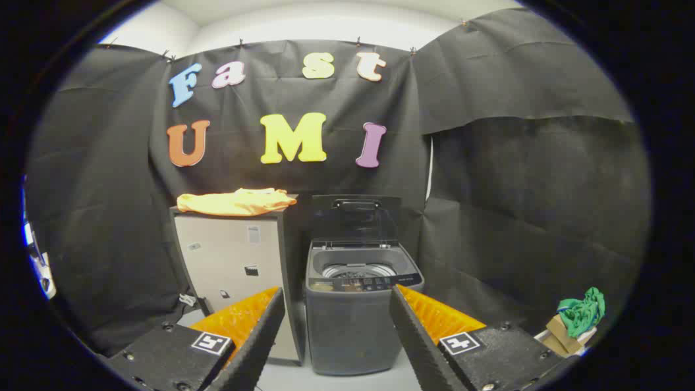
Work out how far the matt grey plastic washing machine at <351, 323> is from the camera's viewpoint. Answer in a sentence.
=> The distance between the lens and the matt grey plastic washing machine at <351, 323> is 53.9 cm.
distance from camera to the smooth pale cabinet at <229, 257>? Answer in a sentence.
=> Judging by eye, the smooth pale cabinet at <229, 257> is 49.7 cm from the camera.
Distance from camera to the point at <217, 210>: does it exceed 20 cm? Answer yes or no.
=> Yes.
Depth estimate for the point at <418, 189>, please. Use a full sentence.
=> The camera's distance to the point at <418, 189> comes out to 116.0 cm.
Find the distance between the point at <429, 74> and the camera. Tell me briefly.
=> The depth of the point at <429, 74> is 90.5 cm.
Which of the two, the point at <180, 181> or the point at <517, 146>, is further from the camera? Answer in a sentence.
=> Looking at the point at <180, 181> and the point at <517, 146>, the one further back is the point at <180, 181>.
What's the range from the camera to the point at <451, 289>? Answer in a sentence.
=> Looking through the camera, the point at <451, 289> is about 90.8 cm away.
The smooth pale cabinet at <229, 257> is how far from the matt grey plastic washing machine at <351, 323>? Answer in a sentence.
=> The 3D distance between the matt grey plastic washing machine at <351, 323> and the smooth pale cabinet at <229, 257> comes to 41.9 cm.
